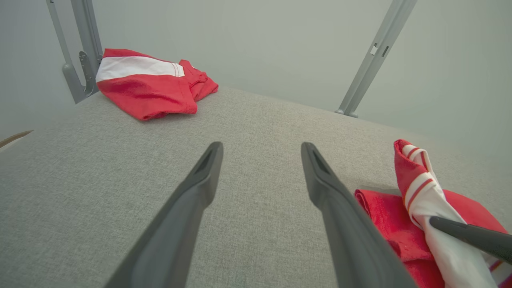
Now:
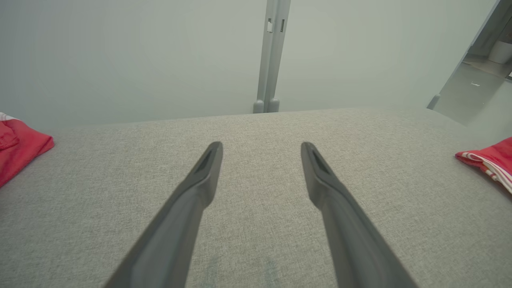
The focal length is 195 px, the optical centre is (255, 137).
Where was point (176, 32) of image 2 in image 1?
[296, 38]
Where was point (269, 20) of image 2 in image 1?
[375, 44]
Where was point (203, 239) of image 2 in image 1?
hidden
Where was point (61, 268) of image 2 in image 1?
[236, 149]
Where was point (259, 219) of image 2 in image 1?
[348, 170]
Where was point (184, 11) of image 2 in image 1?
[308, 24]
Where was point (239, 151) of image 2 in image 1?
[335, 131]
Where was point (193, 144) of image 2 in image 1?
[303, 117]
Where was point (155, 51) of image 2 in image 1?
[275, 48]
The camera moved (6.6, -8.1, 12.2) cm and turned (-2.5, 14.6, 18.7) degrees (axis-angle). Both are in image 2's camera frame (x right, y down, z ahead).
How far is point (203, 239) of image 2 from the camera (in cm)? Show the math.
Match in image 1: hidden, so can't triangulate
Depth by eye ~ 17.7 cm
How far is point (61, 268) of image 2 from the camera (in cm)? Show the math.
Match in image 1: (236, 149)
Lens distortion: too large to triangulate
Depth by eye ~ 14.6 cm
